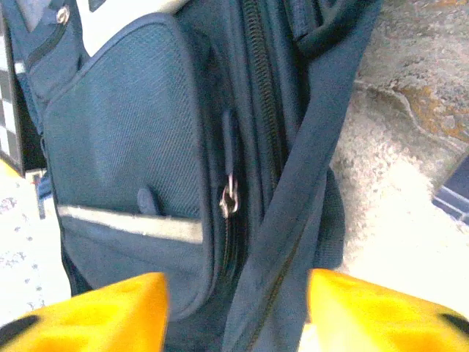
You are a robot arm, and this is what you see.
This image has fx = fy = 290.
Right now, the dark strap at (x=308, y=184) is 43 mm from the gripper tips.
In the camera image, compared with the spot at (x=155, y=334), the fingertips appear higher.
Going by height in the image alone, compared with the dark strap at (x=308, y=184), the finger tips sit lower.
